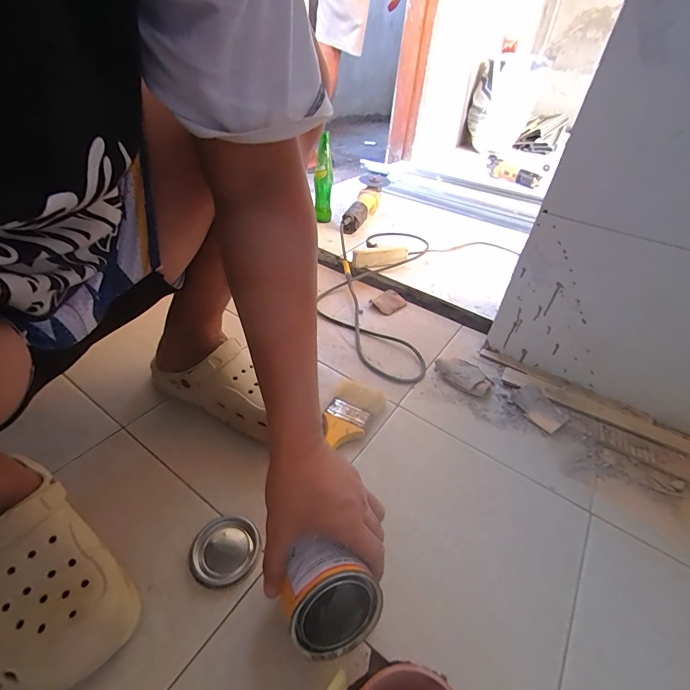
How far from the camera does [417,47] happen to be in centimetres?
140.5

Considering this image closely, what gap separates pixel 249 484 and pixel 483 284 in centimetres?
70.4

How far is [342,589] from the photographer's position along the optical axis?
0.37m

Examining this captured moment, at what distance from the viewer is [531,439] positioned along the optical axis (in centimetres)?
58.3

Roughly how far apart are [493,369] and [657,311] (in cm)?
25.7

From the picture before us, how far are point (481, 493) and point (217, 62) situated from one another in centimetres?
53.6

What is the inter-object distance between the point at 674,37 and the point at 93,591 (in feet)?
2.50

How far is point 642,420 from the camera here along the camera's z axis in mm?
595

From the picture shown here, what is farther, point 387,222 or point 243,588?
point 387,222

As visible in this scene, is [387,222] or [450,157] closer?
[387,222]

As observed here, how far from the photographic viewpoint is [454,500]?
1.616 ft

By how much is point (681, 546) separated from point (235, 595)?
53.5cm

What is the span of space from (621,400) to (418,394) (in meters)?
0.34

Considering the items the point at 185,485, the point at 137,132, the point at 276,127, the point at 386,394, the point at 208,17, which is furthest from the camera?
the point at 386,394

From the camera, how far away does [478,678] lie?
35.3 cm

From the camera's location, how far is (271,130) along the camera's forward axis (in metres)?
0.27

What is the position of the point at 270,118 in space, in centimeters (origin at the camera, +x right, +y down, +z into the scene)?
(-5.4, -16.5, 26.9)

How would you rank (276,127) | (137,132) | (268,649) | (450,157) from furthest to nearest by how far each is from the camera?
(450,157) > (268,649) > (276,127) > (137,132)

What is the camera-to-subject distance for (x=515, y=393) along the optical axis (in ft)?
2.09

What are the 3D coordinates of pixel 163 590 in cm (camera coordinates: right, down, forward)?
(-19.4, 26.2, 39.4)

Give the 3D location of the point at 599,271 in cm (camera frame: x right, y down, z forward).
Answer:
(37.9, -11.0, 55.1)

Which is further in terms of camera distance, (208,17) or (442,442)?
(442,442)

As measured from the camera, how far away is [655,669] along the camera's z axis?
1.205 ft
